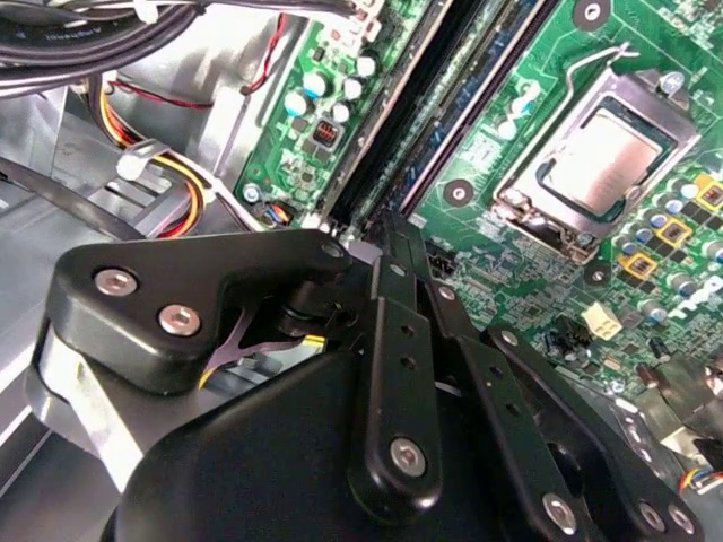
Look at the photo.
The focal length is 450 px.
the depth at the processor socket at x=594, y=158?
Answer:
0.167 m.
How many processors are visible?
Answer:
Just one
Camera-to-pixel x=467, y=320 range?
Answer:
About 0.124 m from the camera.
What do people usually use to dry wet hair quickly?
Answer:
A hair dryer
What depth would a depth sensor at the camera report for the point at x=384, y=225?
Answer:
Close to 0.162 m.
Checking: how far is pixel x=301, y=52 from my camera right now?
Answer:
About 0.158 m from the camera.
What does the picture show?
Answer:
A black robotic hand reaches into an open computer case with a green motherboard, memory slots and cables.
